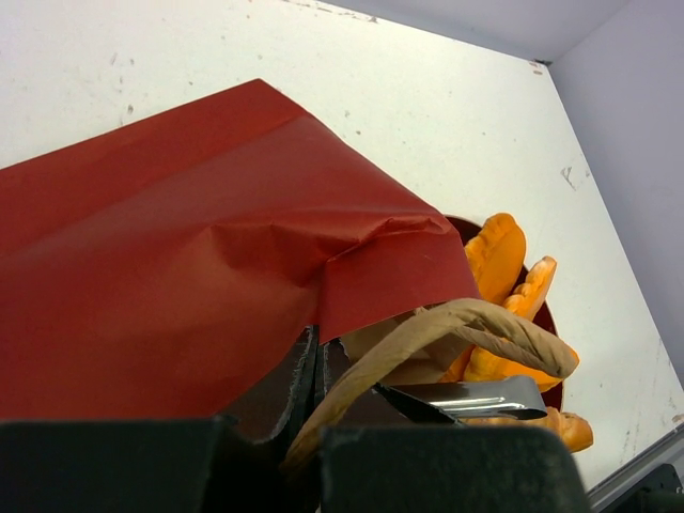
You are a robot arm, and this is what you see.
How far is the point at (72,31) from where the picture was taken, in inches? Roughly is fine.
15
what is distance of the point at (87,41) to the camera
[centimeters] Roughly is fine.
38
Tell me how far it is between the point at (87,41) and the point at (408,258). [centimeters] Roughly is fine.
40
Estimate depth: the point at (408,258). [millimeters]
162
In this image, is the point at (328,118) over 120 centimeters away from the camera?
nope
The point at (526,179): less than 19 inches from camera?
nope
